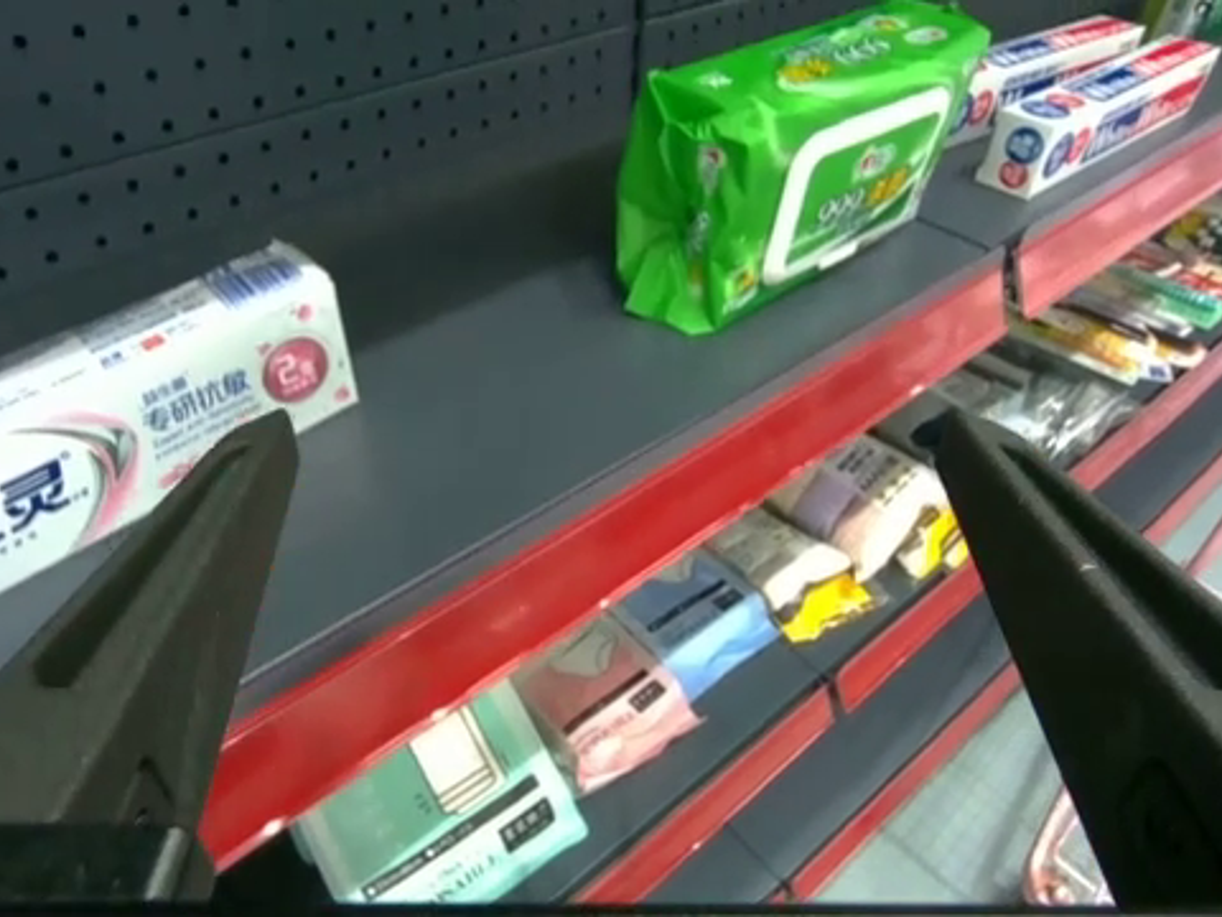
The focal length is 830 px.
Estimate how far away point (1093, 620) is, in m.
0.091
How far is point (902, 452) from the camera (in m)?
0.811
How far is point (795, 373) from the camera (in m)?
0.373
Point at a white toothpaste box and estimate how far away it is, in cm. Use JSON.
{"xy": [49, 485], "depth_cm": 28.6}
